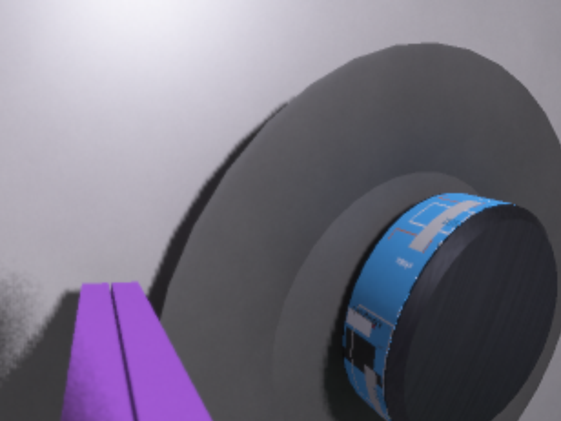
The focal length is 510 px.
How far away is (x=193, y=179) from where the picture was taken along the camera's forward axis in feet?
0.490

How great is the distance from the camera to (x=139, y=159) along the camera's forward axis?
141mm

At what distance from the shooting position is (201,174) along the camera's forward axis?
0.493ft

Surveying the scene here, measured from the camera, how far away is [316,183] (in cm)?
15.5

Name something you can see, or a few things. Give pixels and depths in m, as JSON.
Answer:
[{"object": "can", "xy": [450, 316], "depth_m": 0.152}, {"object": "plate", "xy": [306, 266], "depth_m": 0.167}]

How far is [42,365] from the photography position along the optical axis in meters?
0.140

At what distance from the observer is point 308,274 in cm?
16.8
